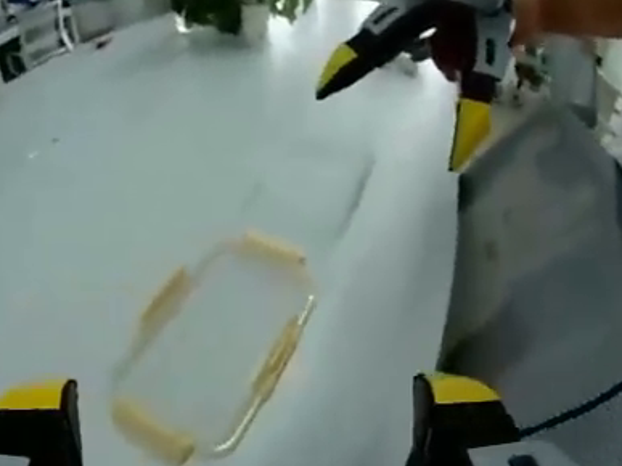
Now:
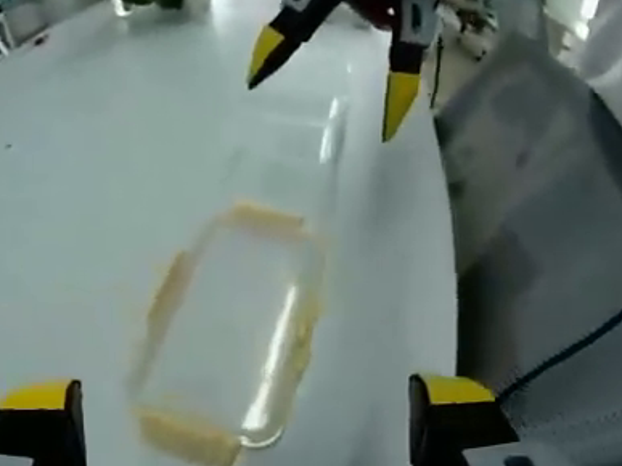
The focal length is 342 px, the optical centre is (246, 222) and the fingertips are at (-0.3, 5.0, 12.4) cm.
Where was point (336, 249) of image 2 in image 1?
[332, 291]
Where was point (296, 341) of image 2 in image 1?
[267, 367]
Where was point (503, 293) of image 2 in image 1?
[491, 364]
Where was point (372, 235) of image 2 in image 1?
[370, 284]
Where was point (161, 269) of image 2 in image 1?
[163, 278]
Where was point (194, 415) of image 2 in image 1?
[163, 414]
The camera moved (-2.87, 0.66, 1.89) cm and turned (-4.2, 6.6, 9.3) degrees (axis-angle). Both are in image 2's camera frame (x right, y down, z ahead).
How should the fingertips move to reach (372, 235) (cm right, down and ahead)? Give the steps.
In image 1: (370, 284)
Lens distortion: small
Without the rotation = (370, 284) rotated by (4.2, -6.6, -9.3) degrees = (332, 240)
Shift in x = 332 - 372 = -40 px
Pixels from centre = 332 - 246 = 86 px
Depth = (focal length × move right - pixels from centre × move ahead) / shift = (342 × (-2.87) - 86 × 1.89) / (-40) = (-981.54 - 162.54) / (-40) = -1144.08 / (-40) = 28.6 cm
Right of the camera ≈ 11.0 cm
Down from the camera ≈ 1.2 cm
Offset = (right, down, depth) - fingertips = (11.0, 1.2, 28.6) - (-0.3, 5.0, 12.4) = (11.3, -3.8, 16.2) cm
Between the fingers? no
